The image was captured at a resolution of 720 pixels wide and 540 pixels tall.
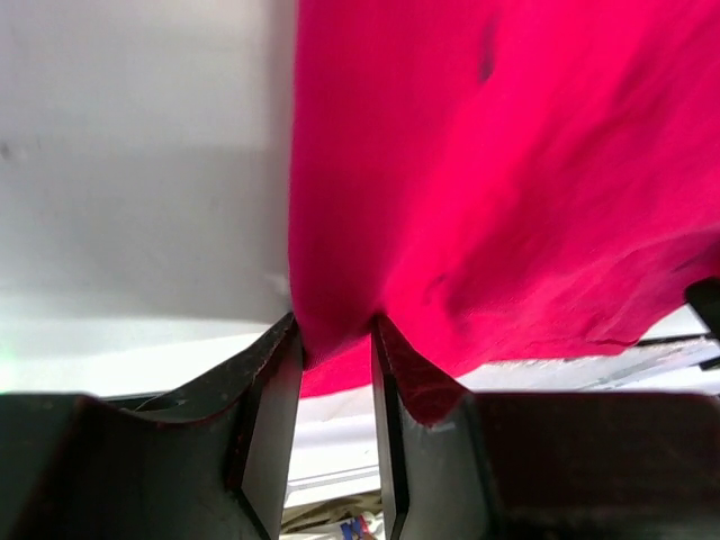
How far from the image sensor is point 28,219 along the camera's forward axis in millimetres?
86

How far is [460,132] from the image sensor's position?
8.9cm

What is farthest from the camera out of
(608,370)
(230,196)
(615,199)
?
(608,370)

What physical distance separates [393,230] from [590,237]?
6.4cm

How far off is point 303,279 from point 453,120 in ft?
0.197

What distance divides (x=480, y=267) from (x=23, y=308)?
0.127 metres

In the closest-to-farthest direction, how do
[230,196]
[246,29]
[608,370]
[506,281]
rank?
[246,29] < [230,196] < [506,281] < [608,370]

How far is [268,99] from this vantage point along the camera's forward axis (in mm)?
74

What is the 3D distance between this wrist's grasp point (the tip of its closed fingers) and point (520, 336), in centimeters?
8.9

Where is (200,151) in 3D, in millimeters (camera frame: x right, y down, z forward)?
(-28, -23, 81)

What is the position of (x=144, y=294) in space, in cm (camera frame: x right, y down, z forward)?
(-5.6, 0.5, 11.8)

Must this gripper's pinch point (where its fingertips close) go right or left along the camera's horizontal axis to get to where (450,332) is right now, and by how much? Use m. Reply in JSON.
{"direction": "right", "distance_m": 0.043}

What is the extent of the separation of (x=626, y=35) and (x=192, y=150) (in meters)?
0.080

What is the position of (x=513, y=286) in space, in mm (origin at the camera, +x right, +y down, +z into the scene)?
(54, 4, 147)

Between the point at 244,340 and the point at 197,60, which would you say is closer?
the point at 197,60

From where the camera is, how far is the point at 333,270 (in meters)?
0.123

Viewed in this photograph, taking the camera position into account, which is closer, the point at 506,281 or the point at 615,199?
the point at 615,199

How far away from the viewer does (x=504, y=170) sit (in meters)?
0.105

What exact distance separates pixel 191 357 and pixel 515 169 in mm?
126

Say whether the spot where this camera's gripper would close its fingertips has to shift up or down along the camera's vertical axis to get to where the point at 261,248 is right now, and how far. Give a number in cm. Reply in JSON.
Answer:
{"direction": "up", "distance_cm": 2.3}

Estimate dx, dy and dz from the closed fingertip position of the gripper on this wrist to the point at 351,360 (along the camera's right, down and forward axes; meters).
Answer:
(0.005, 0.017, 0.022)

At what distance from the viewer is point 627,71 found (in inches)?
3.36

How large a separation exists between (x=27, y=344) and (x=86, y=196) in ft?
0.239

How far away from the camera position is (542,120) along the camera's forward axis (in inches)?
3.68

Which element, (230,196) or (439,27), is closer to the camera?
(439,27)

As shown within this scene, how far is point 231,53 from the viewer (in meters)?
0.066

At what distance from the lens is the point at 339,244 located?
11.4cm
